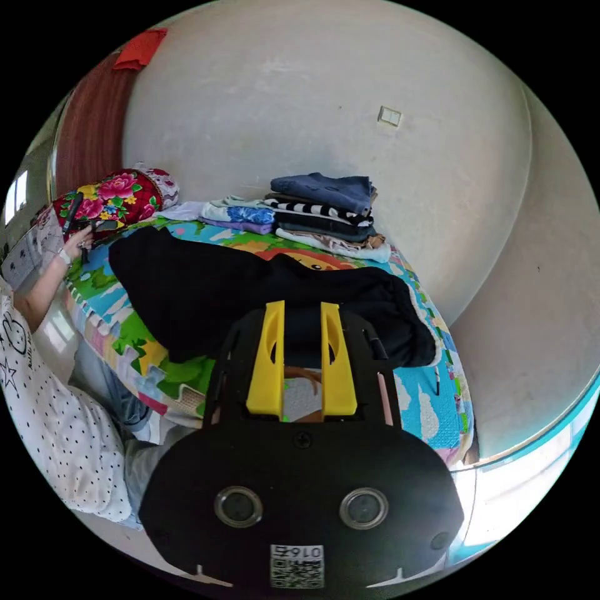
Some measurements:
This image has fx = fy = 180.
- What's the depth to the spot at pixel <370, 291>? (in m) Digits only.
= 0.501
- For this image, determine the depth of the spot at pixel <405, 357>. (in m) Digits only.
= 0.362
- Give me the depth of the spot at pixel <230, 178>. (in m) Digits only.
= 1.131
